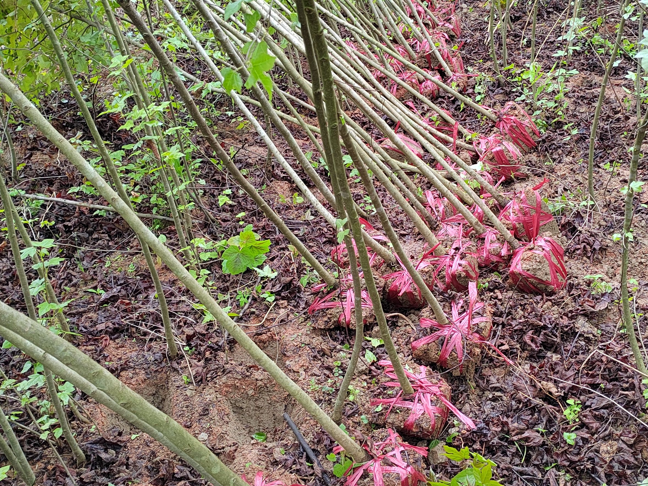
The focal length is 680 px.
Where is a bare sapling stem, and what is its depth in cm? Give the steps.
Location: (598, 113)
Edge pixels: (592, 205), (622, 16)
Apparent size = √((622 − 592)² + (205 − 16)²) = 191 px
Real size ≈ 63.6 cm
Depth = focal length × real size / apparent size = 680 × 63.6 / 191 = 226.4 cm
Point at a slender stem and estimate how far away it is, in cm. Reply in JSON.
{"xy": [629, 217], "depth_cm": 157.5}
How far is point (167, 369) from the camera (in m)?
1.80
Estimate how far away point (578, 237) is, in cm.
228.3
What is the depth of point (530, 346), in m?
1.92
